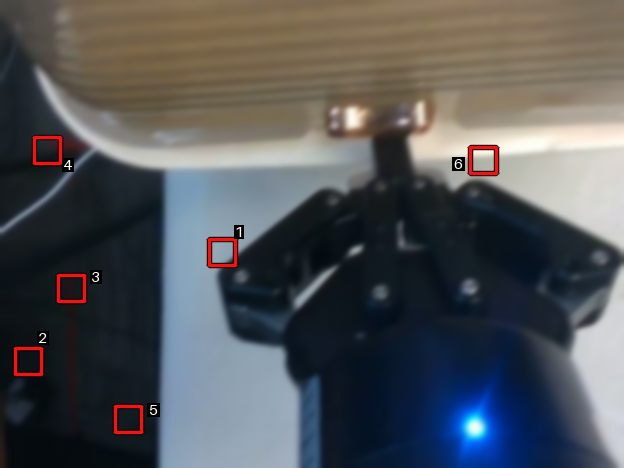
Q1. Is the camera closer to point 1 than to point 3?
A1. Yes.

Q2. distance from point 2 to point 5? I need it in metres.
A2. 0.30m.

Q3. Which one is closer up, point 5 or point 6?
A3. Point 6.

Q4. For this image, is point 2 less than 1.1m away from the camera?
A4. No.

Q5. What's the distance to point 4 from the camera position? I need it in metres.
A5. 1.36m.

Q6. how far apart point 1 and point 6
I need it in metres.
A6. 0.22m.

